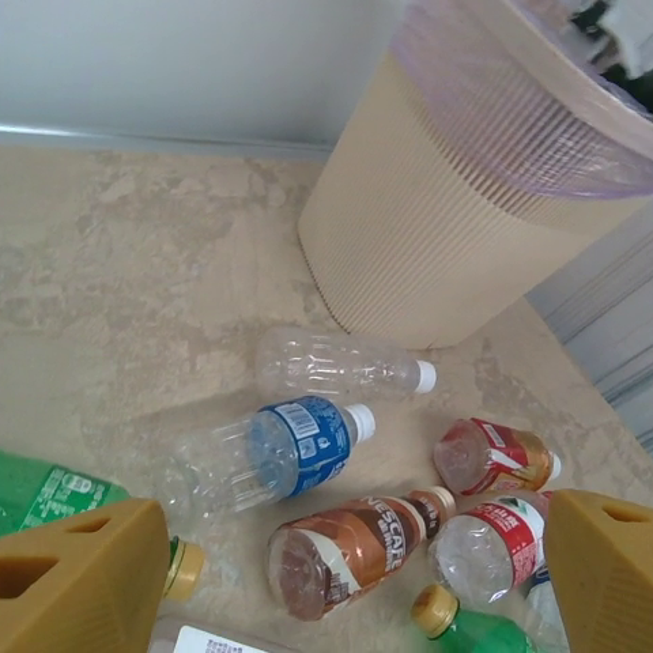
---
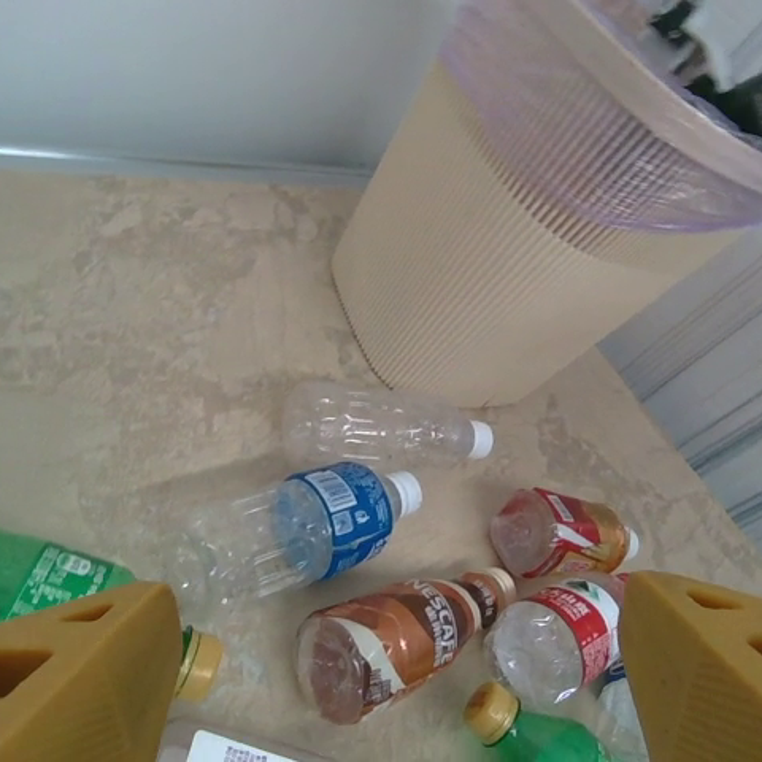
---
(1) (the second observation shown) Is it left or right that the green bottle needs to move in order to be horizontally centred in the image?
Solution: left
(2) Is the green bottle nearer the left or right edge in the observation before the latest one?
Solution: right
